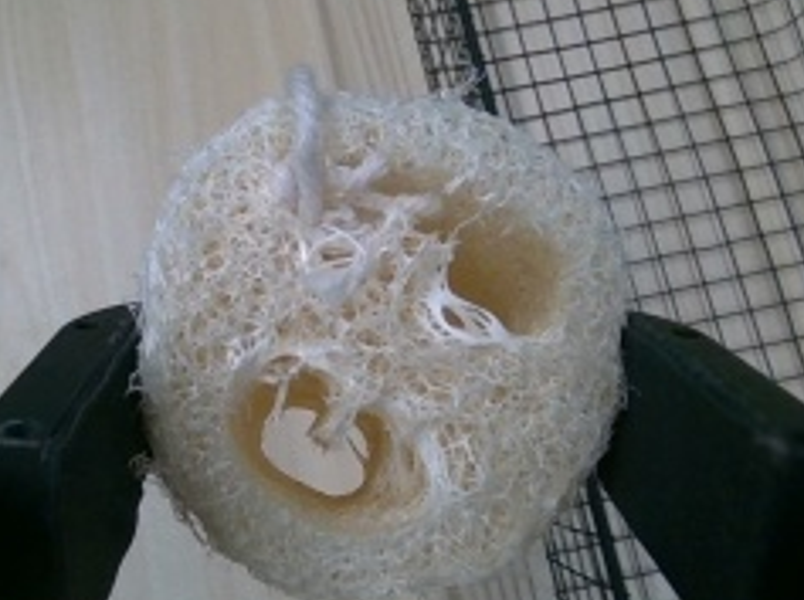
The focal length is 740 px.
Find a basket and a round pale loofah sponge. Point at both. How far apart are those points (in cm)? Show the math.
Basket: at (744, 45), depth ≈ 28.9 cm
Round pale loofah sponge: at (378, 371), depth ≈ 7.1 cm
Gap across the image ≈ 19.9 cm
Depth gap = 28.9 - 7.1 = 21.8 cm
Straight-line distance = √(gap across the image² + depth gap²) = √(19.9² + 21.8²) = 29.5 cm
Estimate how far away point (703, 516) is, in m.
0.072
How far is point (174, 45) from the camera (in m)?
0.302
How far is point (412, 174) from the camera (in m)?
0.072
